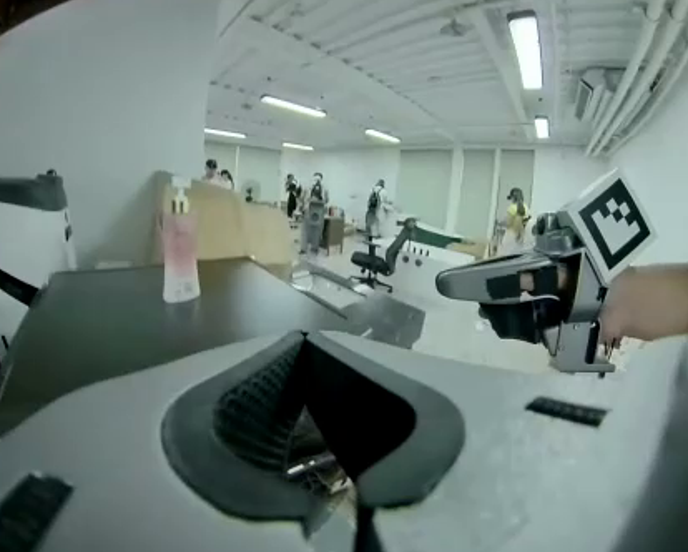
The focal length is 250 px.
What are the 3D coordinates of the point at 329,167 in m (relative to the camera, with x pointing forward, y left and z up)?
(5.099, 0.261, 2.355)

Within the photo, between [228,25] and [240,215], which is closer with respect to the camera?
[240,215]

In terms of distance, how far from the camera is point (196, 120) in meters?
1.071

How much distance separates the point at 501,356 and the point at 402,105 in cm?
366.6

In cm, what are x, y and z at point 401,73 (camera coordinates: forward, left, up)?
(244.6, -81.7, 240.2)

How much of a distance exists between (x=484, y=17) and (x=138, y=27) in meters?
2.147

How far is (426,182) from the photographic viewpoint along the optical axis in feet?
17.886

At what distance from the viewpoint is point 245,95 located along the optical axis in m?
3.043

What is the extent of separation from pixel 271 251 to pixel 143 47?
4.079ft

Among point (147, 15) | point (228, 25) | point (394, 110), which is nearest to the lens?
point (147, 15)

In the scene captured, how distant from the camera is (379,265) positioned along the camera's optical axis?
3408 millimetres

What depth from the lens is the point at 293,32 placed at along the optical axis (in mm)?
1606

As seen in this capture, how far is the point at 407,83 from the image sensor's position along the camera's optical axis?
2.728m

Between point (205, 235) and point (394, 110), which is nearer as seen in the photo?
point (205, 235)

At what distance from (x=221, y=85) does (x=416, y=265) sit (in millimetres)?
3914

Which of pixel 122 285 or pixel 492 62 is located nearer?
pixel 122 285

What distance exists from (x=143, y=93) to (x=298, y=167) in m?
4.492

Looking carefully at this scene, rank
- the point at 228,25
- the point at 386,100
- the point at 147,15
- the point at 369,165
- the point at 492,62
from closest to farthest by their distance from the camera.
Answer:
the point at 147,15 → the point at 228,25 → the point at 492,62 → the point at 386,100 → the point at 369,165

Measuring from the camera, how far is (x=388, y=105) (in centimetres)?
339.1

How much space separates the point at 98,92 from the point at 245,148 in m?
4.200

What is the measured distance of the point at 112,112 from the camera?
0.697 metres

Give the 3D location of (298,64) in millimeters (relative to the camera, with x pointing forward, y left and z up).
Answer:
(2086, 429, 2311)

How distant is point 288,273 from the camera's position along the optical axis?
101.1cm
